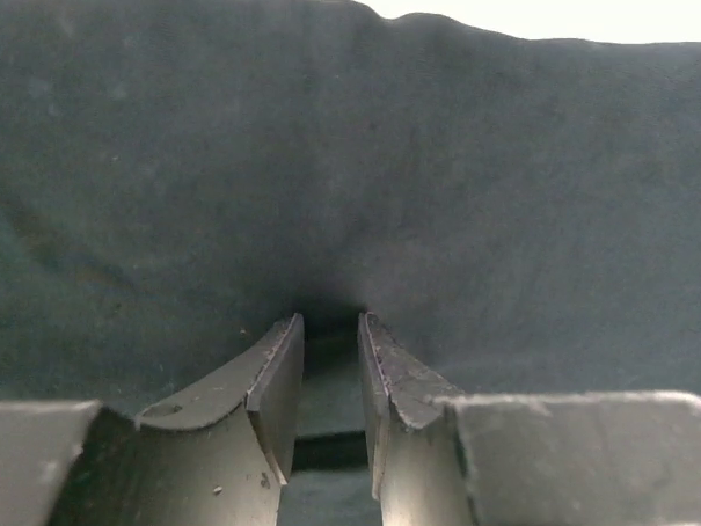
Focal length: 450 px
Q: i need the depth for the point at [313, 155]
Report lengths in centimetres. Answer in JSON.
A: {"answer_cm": 12.3}
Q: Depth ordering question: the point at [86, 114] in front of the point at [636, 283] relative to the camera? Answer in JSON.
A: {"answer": true}
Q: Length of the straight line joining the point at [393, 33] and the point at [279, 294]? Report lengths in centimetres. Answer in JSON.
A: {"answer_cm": 7.8}
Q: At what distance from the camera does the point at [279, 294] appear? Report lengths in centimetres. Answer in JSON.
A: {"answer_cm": 13.6}
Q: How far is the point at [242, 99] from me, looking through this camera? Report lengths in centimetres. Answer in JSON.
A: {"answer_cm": 11.5}
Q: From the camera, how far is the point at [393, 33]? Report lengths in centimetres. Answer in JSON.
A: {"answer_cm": 11.7}
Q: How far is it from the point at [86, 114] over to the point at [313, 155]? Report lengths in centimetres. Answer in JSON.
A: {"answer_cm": 5.6}
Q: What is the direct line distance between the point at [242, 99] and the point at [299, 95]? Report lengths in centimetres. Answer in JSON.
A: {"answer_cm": 1.4}
